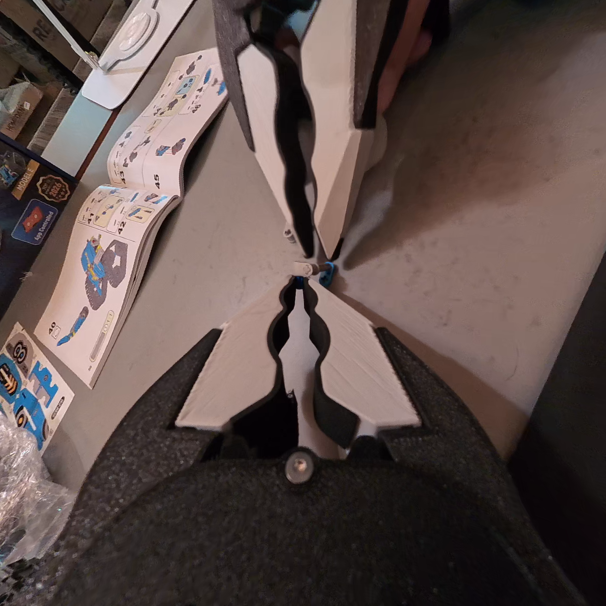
The picture puts the spot at x=82, y=200 at a depth of 318 mm.
The distance from the camera to the spot at x=69, y=3 is 2366 mm.
From the viewpoint of this photo, the spot at x=454, y=555 is 41 mm away.
